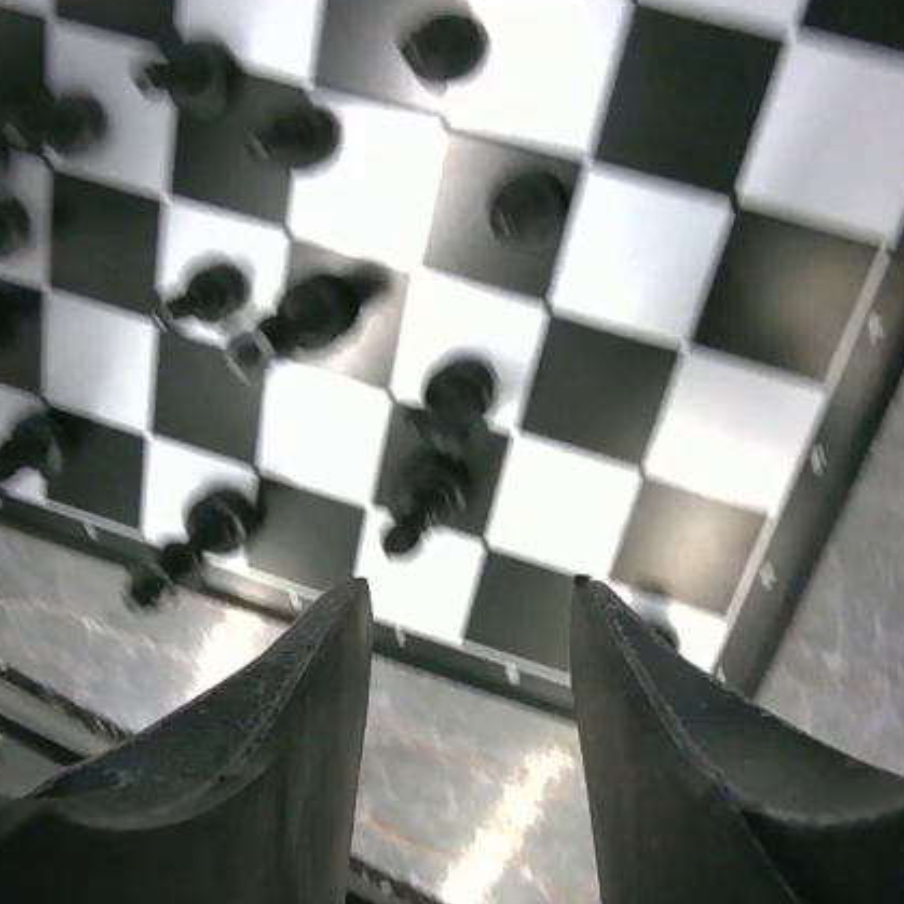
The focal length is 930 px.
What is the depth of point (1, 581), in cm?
30.7
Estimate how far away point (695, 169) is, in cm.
19.1
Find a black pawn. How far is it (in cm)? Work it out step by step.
Location: (443, 48)
Edges: (410, 66), (481, 30)
Size in pixels = √((481 - 410)² + (66 - 30)²) = 80 px
True size ≈ 1.6 cm
Distance from the camera = focal length × true size / size in pixels = 930 × 1.6 / 80 = 18.6 cm
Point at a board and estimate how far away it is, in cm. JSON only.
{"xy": [769, 117], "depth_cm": 18.4}
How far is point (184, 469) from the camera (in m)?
0.251
